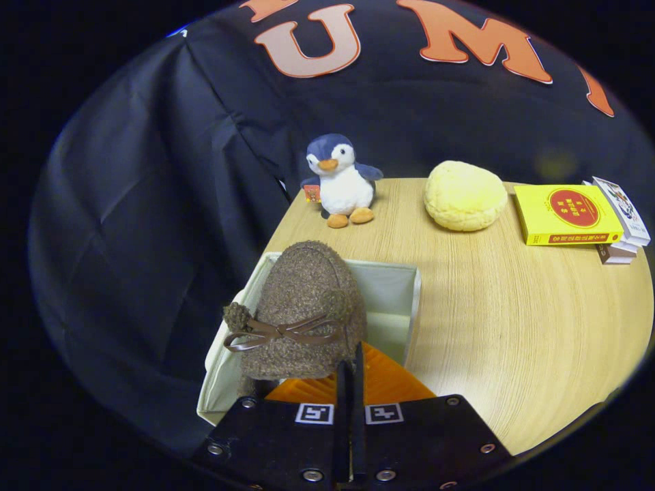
Let me know the depth of the point at <523, 213>. No need to be exact. Tell me briefly.
The point at <523, 213> lies at roughly 331mm from the camera.

If I'm looking through this camera, how far away is the wooden table at pixel <523, 320>? No need to be exact. Answer in a sentence.
The distance between the camera and the wooden table at pixel <523, 320> comes out to 244mm.

Could you estimate how far the point at <515, 143> is from the camera? No need to be exact. Tell me briefly.
The point at <515, 143> is at a depth of 379mm.

